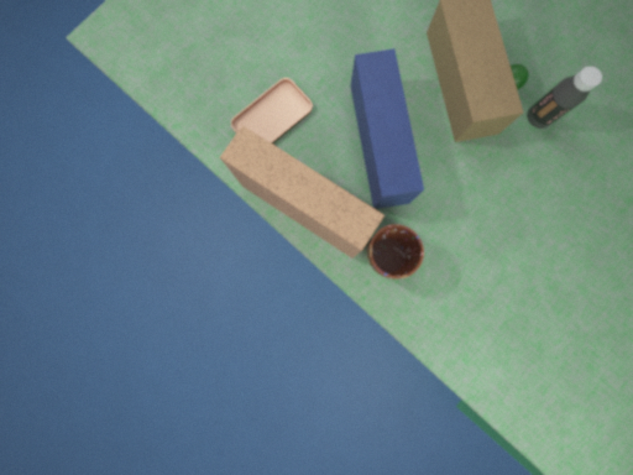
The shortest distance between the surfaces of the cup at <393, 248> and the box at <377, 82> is 1.6 in.
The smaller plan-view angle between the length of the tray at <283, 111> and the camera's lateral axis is 41 degrees.
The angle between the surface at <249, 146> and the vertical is 90 degrees.
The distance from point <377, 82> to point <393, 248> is 10.2 in.
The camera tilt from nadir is 8 degrees.
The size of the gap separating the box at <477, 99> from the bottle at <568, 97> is 2.2 in.
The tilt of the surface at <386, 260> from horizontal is 0 degrees.
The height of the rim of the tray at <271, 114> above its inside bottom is 0.4 in.
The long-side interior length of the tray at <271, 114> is 5.1 in.
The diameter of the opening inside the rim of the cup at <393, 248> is 2.9 in.
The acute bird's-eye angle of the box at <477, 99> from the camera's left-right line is 79 degrees.
